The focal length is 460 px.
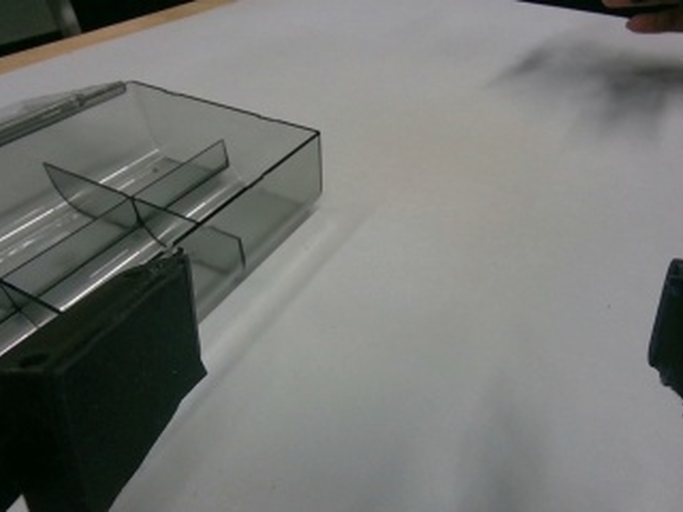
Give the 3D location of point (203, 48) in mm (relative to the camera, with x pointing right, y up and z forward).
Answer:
(-122, 186, 424)

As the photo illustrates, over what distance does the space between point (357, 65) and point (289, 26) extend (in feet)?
0.40

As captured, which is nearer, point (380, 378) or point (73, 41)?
point (380, 378)

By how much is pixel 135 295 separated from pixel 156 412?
0.063 ft

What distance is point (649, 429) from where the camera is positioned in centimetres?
15.1

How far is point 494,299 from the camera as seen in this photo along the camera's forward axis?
19.7 cm

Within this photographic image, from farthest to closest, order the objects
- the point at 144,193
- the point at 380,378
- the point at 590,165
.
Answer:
the point at 590,165, the point at 144,193, the point at 380,378

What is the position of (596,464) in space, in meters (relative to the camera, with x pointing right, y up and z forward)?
(0.083, -0.068, 0.143)

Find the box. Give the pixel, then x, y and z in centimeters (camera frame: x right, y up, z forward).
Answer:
(141,214), at (-8.9, 1.9, 21.6)

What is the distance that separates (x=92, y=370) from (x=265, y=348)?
118mm

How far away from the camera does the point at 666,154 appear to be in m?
0.29

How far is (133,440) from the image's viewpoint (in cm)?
7.1

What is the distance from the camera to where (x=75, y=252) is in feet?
0.72

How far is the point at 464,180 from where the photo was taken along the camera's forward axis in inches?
10.41

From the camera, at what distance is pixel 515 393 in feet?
0.54

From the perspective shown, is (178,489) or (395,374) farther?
(395,374)

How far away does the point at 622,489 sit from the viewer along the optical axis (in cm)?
13.7

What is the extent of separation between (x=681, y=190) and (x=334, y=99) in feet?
0.78
